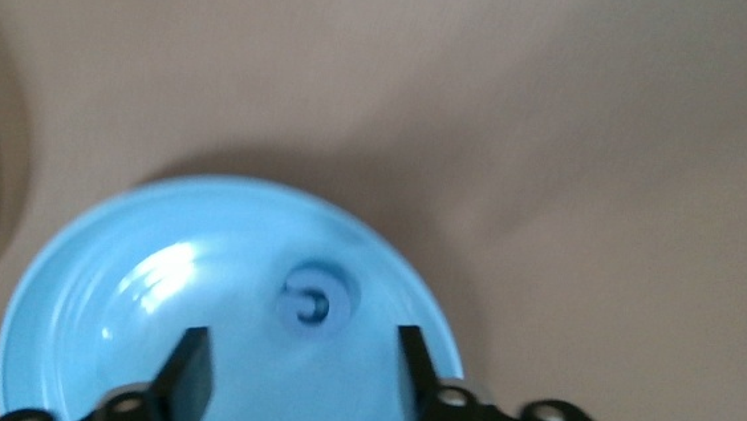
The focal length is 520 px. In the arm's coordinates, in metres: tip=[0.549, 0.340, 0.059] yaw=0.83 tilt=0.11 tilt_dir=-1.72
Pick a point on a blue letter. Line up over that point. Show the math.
Blue letter: pixel (308, 304)
Where the gripper would land: (321, 278)
Error right in the image ~ -0.006 m
Error up in the image ~ -0.011 m
Image right, in the arm's axes = (cos(yaw), sin(yaw)) = (cos(0.83), sin(0.83)) = (0.675, 0.738)
Image up, in the arm's axes = (-sin(yaw), cos(yaw)) = (-0.738, 0.675)
Move = error right * image right + error up * image up = -0.006 * (0.675, 0.738) + (-0.011) * (-0.738, 0.675) = (0.004, -0.012) m
Goal = tip + move = (0.549, 0.340) + (0.004, -0.012) = (0.553, 0.328) m
Distance to move = sqrt(0.004**2 + (-0.012)**2) = 0.013 m
Lined up already (within 0.02 m)? 0.013 < 0.02, so yes
